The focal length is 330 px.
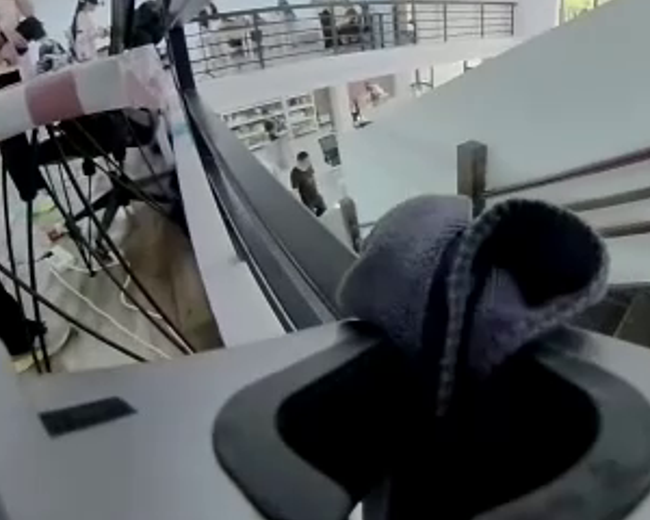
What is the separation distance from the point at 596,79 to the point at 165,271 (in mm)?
1860

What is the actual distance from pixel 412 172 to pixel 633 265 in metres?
1.83

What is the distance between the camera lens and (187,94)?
29.15 inches

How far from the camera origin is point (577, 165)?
1.22 metres

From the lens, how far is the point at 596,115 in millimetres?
1001

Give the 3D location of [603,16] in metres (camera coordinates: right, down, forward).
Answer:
(1.071, -0.957, 0.740)

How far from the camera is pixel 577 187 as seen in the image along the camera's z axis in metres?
1.26

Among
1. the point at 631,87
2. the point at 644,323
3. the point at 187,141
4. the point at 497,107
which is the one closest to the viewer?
the point at 631,87

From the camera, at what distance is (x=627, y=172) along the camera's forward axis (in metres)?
0.98

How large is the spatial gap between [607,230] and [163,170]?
7.579 ft

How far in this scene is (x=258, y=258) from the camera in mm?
519

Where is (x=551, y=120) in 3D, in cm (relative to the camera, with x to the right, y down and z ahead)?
(108.3, -65.3, 123.5)

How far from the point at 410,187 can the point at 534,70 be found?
5.214 feet

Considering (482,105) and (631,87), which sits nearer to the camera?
(631,87)

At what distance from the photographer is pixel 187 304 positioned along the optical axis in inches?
42.78

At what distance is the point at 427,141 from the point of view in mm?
2237

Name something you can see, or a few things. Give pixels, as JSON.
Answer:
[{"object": "folded grey cloth", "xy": [462, 267]}]

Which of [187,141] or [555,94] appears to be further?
[187,141]
